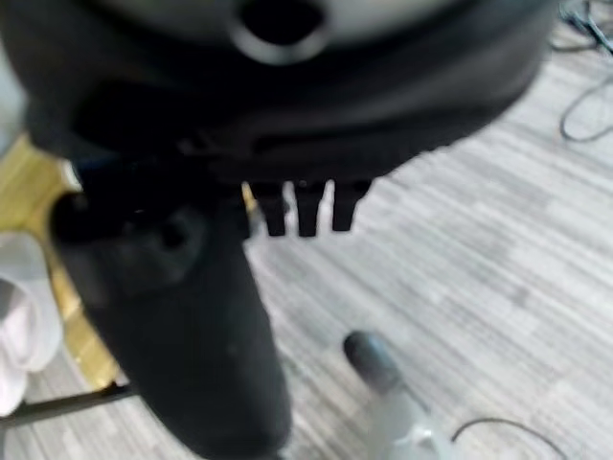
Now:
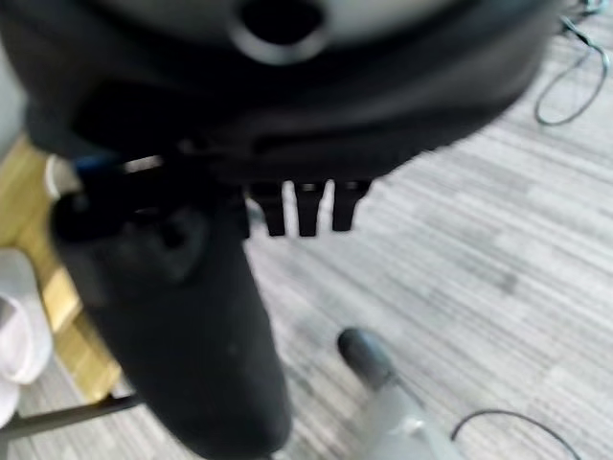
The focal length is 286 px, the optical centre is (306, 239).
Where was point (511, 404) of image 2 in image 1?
[514, 415]
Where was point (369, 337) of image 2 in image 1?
[376, 342]
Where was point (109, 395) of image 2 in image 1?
[113, 382]
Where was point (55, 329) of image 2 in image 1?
[65, 317]
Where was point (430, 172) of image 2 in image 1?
[450, 180]
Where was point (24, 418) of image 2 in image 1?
[30, 405]
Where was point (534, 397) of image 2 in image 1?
[538, 409]
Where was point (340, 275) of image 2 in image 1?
[351, 276]
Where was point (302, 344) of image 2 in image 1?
[308, 343]
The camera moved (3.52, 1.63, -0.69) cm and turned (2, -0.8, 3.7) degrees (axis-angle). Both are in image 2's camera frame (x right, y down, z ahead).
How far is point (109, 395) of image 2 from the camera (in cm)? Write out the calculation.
Same point in image 1: (113, 382)
Lens distortion: small
Without the rotation = (113, 382) rotated by (-2, 0.8, -3.7) degrees = (125, 406)
Parallax in x = 125 - 109 = 16 px
Pixels from centre = 125 - 306 = -181 px
Depth = (focal length * move right - pixels from centre * move ahead) / parallax = (286 * 3.52 - (-181) * (-0.69)) / 16 = (1006.72 - 124.89) / 16 = 881.83 / 16 = 55.1 cm
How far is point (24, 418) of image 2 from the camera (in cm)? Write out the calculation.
Same point in image 1: (30, 405)
Lens distortion: too large to triangulate
Estimated depth ~ 41.8 cm
